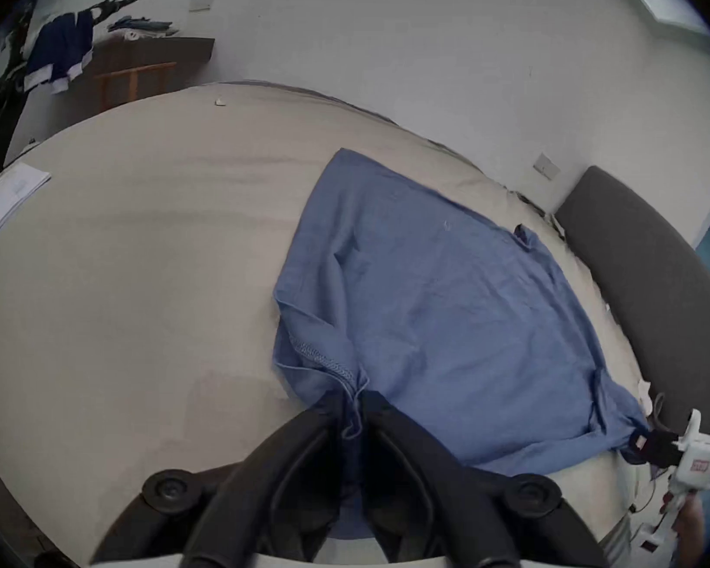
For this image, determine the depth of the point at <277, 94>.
75.4 centimeters
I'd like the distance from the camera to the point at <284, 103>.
65.9 centimeters
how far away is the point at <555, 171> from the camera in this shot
103.8 centimeters
